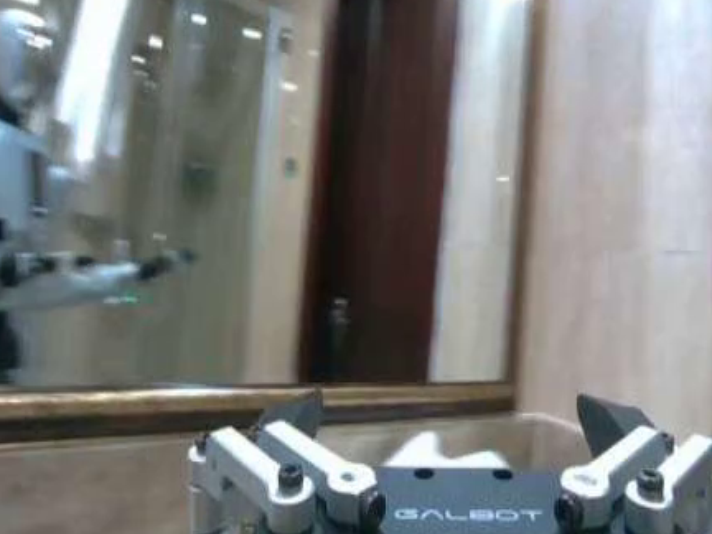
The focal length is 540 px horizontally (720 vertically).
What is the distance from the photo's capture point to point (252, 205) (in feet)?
7.519

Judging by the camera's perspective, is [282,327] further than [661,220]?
Yes

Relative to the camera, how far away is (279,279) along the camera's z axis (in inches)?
81.08

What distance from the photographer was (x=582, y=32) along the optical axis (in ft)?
3.505

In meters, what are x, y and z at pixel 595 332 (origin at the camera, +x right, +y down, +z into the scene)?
(0.466, 0.094, 1.000)

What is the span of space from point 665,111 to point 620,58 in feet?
0.436

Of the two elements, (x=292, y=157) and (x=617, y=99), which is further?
(x=292, y=157)

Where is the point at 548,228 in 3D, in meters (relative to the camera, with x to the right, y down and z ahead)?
(0.414, -0.064, 1.114)

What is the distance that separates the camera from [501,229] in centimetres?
120.5

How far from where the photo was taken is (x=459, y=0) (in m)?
1.387

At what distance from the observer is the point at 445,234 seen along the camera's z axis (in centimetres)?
135.9

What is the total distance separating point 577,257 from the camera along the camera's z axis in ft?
3.440

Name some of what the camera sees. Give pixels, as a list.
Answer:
- towel (421, 452)

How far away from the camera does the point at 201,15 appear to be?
2405mm

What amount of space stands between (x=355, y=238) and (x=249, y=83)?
3.092 ft

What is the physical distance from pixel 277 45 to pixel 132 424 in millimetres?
1762

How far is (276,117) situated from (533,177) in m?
1.294

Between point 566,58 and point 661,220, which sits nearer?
point 661,220
